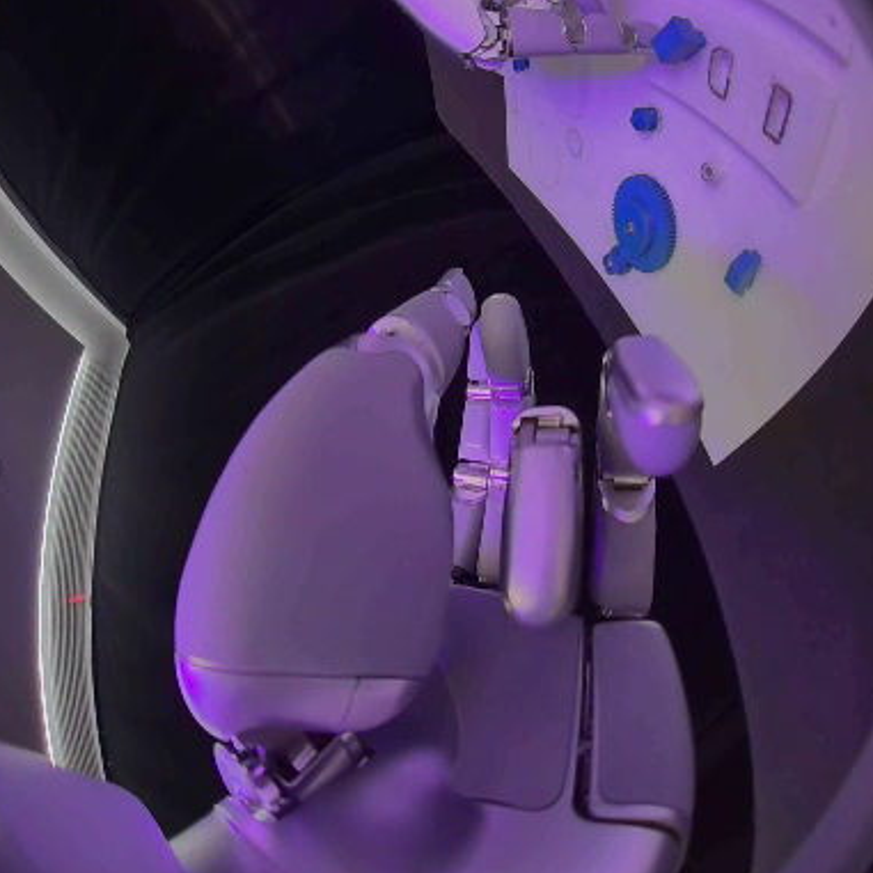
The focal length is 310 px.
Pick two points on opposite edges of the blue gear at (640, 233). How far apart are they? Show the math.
Physical size ~ 5.8 cm
Edge pixels: (640, 175), (640, 269)
Size in the image = 269 - 175 = 94 px
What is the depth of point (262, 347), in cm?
80.2
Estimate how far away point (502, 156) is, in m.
0.39
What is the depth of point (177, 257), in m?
1.09
